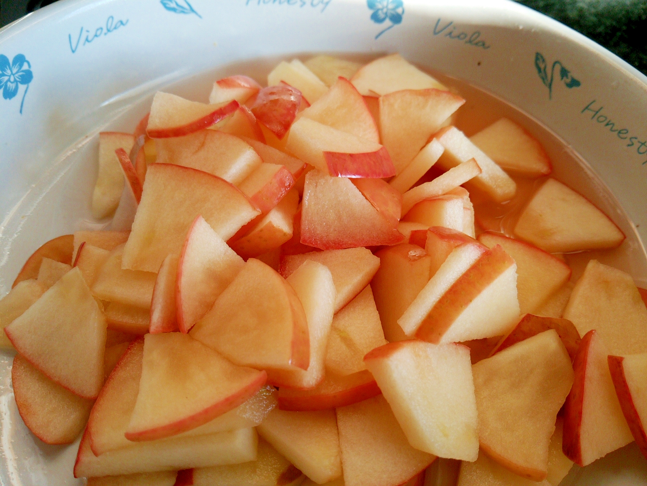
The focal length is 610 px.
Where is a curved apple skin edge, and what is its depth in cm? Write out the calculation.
Pixel: (195, 123)
Edges: (151, 138), (239, 105)
Span in pixels = sqrt((239 - 151)^2 + (138 - 105)^2) = 94 px
Physical span ≈ 2.9 cm
Depth = focal length * physical span / span in pixels = 610 * 2.9 / 94 = 18.8 cm
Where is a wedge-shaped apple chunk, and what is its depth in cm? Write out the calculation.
Pixel: (169, 454)
Edges: (74, 464), (257, 444)
Span in pixels = sqrt((257 - 74)^2 + (464 - 444)^2) = 184 px
Physical span ≈ 4.5 cm
Depth = focal length * physical span / span in pixels = 610 * 4.5 / 184 = 14.9 cm
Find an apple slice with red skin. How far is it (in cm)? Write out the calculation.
Pixel: (186, 387)
Edges: (134, 405), (264, 371)
Span in pixels = sqrt((264 - 134)^2 + (405 - 371)^2) = 134 px
Physical span ≈ 3.2 cm
Depth = focal length * physical span / span in pixels = 610 * 3.2 / 134 = 14.6 cm
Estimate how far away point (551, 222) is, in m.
0.207
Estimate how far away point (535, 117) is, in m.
0.238
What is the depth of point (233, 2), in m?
0.245
